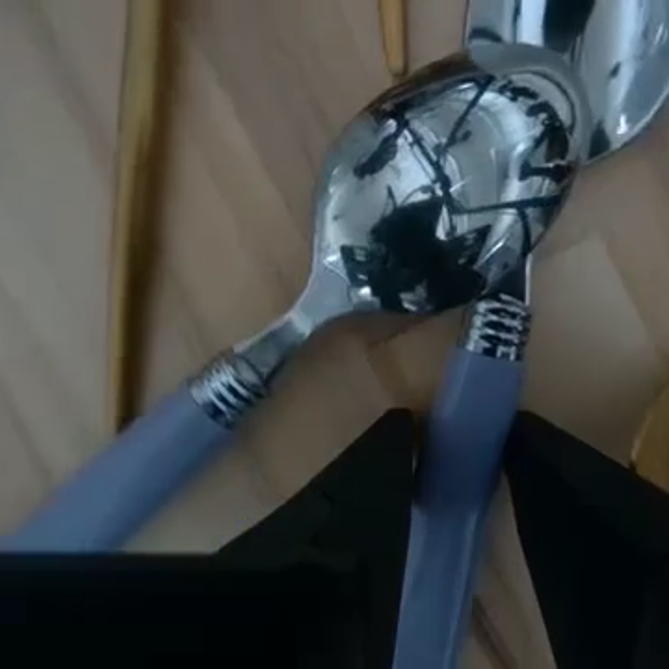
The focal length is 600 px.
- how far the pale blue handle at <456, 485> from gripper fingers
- 1.2 cm.
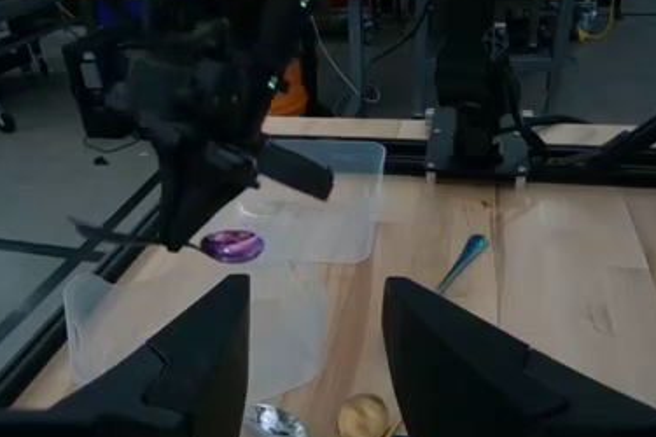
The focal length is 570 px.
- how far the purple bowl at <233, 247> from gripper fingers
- 36.3 cm.
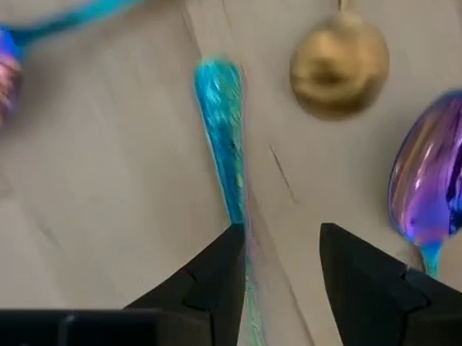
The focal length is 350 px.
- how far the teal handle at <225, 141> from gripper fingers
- 5.1 cm.
